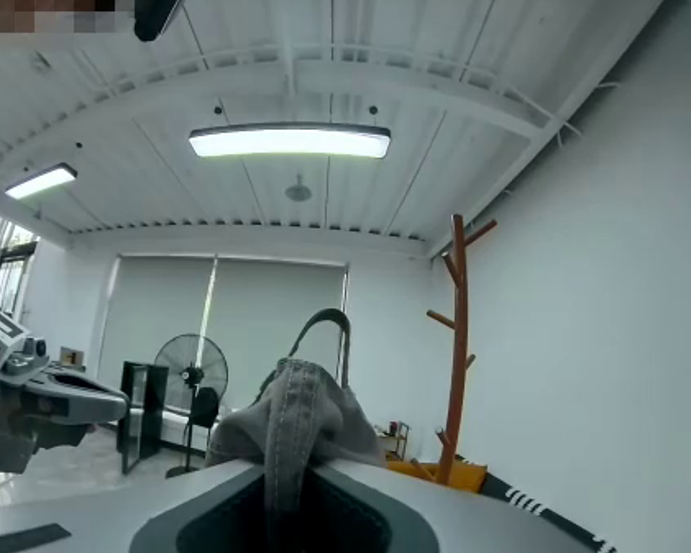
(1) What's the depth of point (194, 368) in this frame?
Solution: Point (194, 368) appears at a camera distance of 196.0 cm.
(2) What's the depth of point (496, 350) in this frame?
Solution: Point (496, 350) appears at a camera distance of 179.4 cm.
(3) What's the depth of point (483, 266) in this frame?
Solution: Point (483, 266) appears at a camera distance of 222.8 cm.
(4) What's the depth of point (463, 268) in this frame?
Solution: Point (463, 268) appears at a camera distance of 64.8 cm.
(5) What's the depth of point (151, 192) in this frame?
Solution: Point (151, 192) appears at a camera distance of 227.7 cm.
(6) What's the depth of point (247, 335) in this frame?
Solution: Point (247, 335) appears at a camera distance of 282.7 cm.
